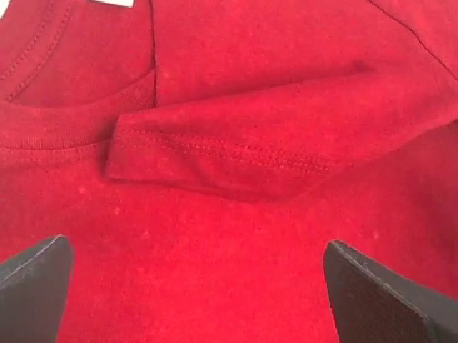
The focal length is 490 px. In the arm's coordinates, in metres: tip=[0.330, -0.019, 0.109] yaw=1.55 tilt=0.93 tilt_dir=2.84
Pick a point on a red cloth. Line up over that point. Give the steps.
Red cloth: at (351, 65)
Going straight down, the gripper lands at: (128, 229)
Error right in the image ≈ 0.120 m
Error up in the image ≈ 0.088 m
Image right, in the arm's axes = (cos(yaw), sin(yaw)) = (cos(1.55), sin(1.55)) = (0.021, 1.000)
Image up, in the arm's axes = (-sin(yaw), cos(yaw)) = (-1.000, 0.021)
Move = error right × image right + error up × image up = 0.120 × (0.021, 1.000) + 0.088 × (-1.000, 0.021) = (-0.085, 0.122) m
Goal = tip + move = (0.330, -0.019) + (-0.085, 0.122) = (0.245, 0.103) m
Length of the move = √((-0.085)² + 0.122²) = 0.149 m
Lined up already (within 0.02 m)? 0.149 ≥ 0.02, so no
